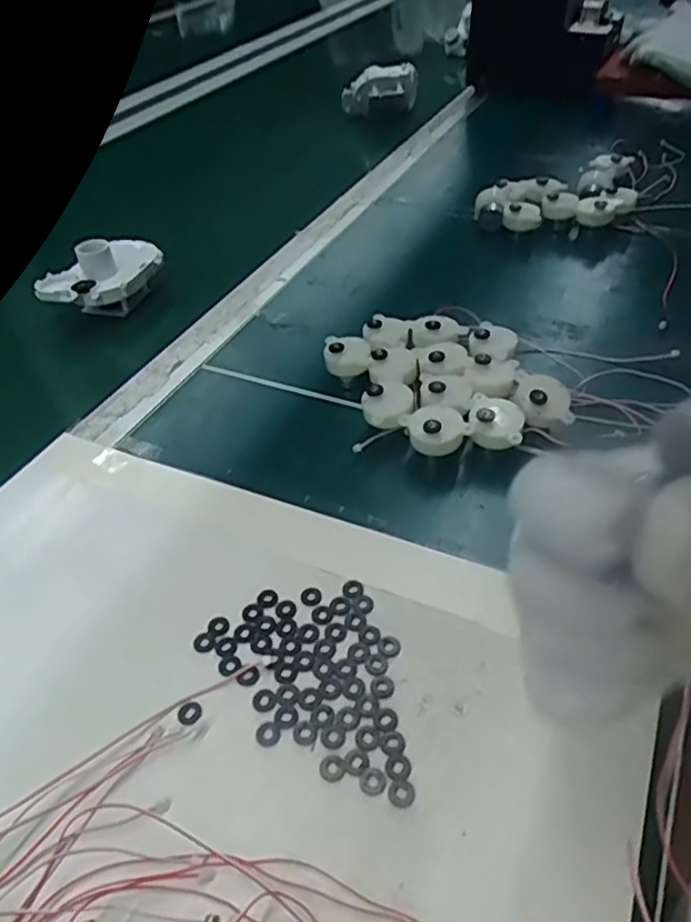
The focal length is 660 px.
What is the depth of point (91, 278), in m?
0.52
